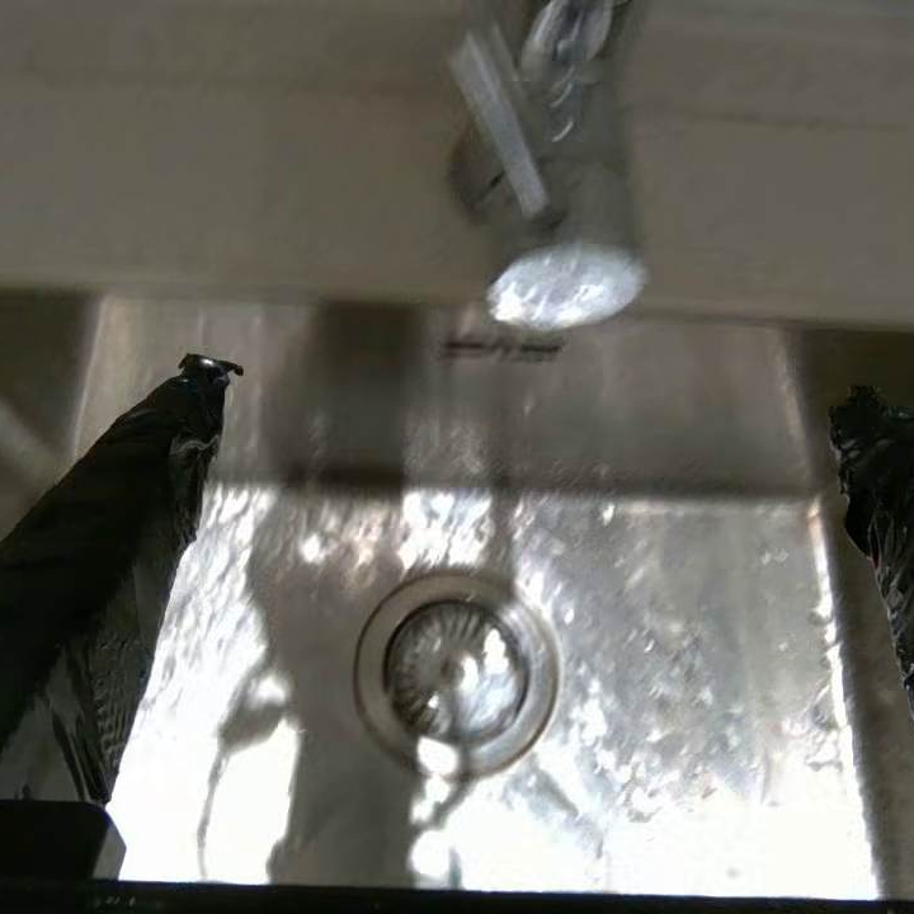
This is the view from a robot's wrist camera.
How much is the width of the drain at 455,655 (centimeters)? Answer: 11.2 centimeters
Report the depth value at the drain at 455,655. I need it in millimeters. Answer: 472 millimeters
